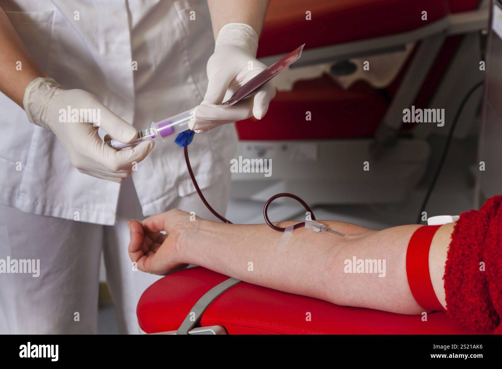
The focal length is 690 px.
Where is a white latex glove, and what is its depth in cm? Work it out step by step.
Location: (83, 129)
Edges: (27, 86), (132, 168)
Size in pixels = √((132 − 27)² + (168 − 86)²) = 133 px
Actual size ≈ 18.0 cm
Depth = focal length × actual size ÷ size in pixels = 690 × 18.0 ÷ 133 = 93.4 cm
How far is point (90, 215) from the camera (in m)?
1.032
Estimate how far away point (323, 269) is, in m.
0.845
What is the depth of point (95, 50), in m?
0.989
